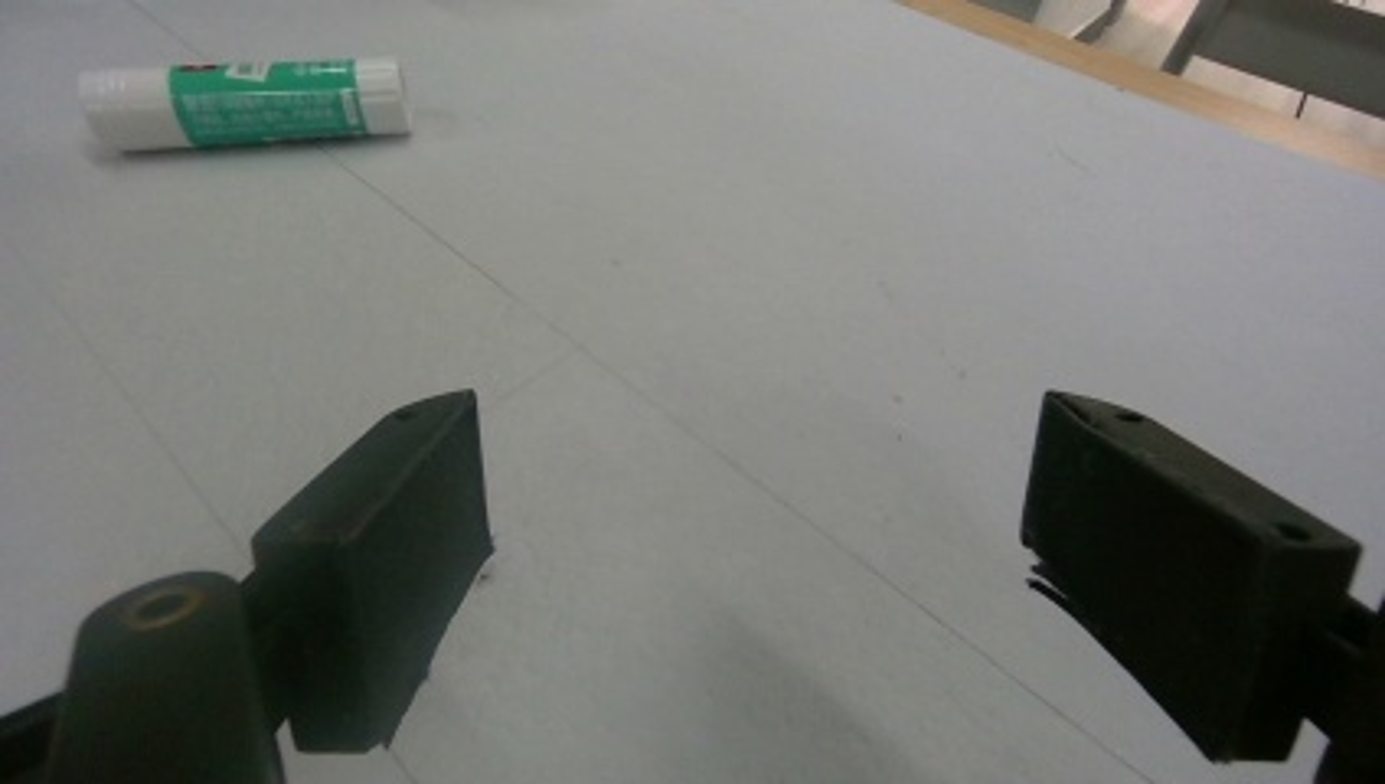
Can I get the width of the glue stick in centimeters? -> 2.5 cm
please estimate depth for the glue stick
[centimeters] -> 24.0 cm
